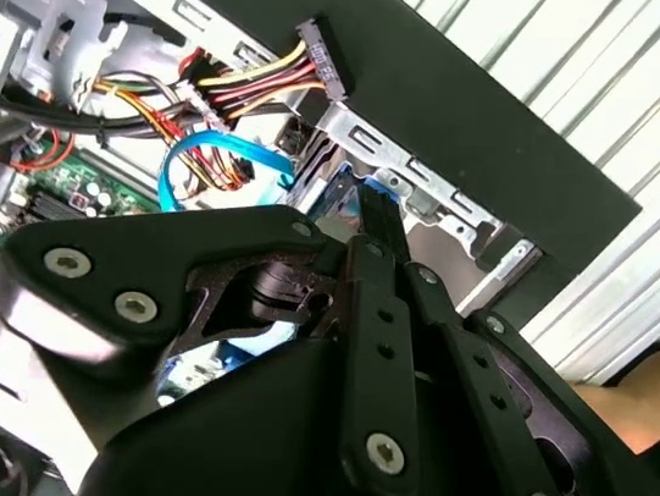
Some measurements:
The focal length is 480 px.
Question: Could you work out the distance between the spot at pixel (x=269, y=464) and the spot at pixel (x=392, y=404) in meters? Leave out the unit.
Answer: 0.020

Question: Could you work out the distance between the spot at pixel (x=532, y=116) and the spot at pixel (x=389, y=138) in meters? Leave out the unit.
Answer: 0.050

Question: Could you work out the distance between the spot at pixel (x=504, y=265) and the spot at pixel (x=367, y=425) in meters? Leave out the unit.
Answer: 0.149

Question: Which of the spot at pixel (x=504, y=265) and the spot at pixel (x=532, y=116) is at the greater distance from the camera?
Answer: spot at pixel (x=504, y=265)

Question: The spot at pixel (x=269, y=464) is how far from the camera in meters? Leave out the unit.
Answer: 0.064

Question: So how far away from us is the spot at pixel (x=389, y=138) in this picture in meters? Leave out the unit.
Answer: 0.172

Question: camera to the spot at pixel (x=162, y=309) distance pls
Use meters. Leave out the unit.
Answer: 0.074

